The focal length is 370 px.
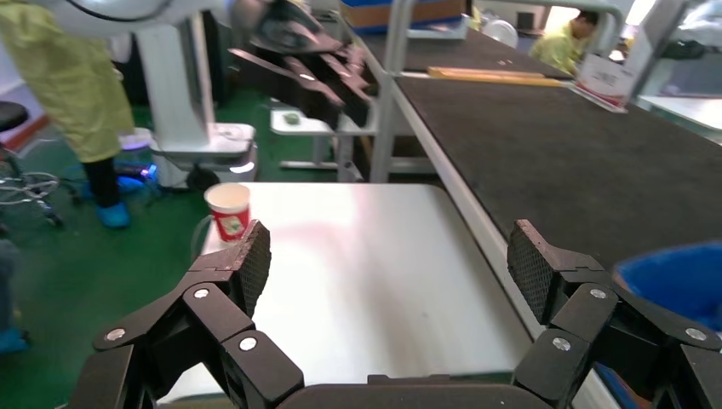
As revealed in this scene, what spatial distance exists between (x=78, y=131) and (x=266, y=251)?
7.113ft

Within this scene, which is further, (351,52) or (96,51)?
(96,51)

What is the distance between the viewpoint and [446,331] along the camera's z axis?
641 millimetres

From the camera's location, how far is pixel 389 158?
1.31m

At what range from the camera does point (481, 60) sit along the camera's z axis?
4.367ft

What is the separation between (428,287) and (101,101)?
191.3 cm

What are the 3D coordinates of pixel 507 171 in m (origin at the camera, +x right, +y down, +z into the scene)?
(0.251, -0.064, 0.645)

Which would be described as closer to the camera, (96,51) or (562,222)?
(562,222)

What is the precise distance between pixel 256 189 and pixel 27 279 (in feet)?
5.10

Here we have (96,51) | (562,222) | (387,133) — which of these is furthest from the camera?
(96,51)

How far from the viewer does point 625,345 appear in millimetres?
94

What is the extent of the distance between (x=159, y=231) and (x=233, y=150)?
0.64 m

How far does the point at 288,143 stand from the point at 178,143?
101.4 cm

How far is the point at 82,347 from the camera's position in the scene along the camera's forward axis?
4.806 ft

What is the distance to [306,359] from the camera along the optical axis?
1.924 ft

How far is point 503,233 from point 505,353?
9.49 inches

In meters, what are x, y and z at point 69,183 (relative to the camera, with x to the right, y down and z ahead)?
(-1.858, -0.157, 2.323)

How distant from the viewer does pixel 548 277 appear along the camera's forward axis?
0.12 metres

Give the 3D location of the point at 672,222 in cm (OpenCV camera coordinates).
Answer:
(45.0, 2.1, 53.6)

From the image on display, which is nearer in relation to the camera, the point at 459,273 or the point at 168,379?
the point at 168,379

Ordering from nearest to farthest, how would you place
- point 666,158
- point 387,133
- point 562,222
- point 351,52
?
1. point 351,52
2. point 562,222
3. point 666,158
4. point 387,133

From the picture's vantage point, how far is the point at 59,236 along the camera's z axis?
199.1 cm

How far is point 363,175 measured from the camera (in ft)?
5.54
